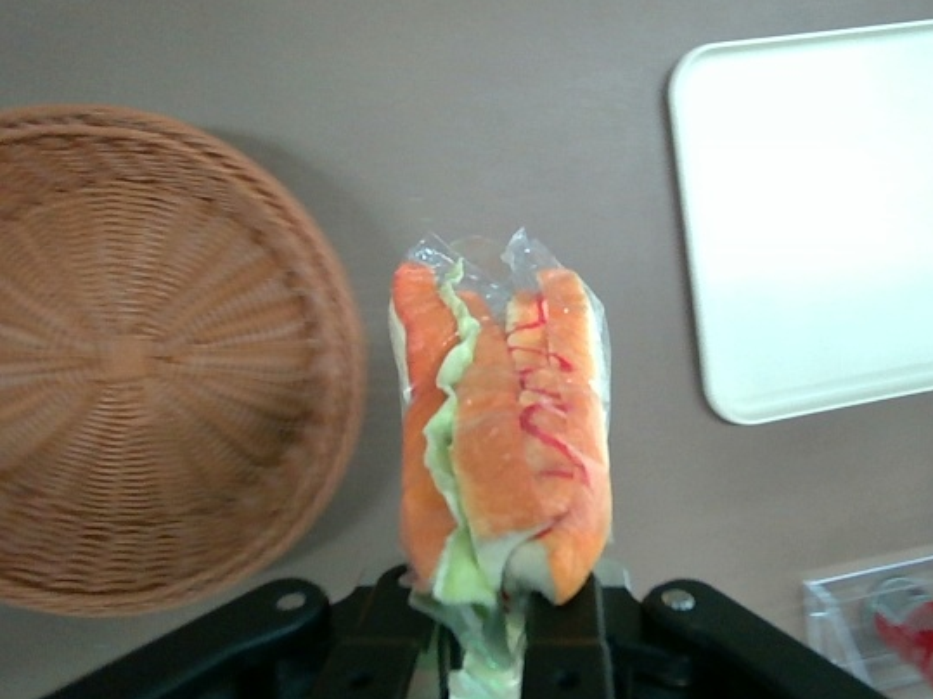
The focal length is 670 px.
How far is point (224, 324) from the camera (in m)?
0.42
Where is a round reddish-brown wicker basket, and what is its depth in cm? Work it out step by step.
Location: (182, 348)
Opposite edges: (182, 123), (182, 601)
Apparent span = 601 - 123 = 478 px
Actual span ≈ 27.8 cm
Distance = focal length * actual span / apparent span = 670 * 27.8 / 478 = 39.0 cm
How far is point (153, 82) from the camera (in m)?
0.41
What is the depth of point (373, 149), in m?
0.44
